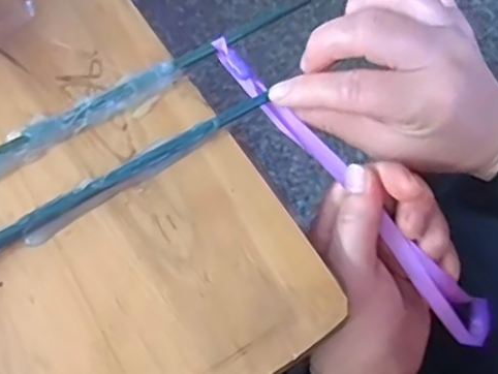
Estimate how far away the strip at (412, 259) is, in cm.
34.5
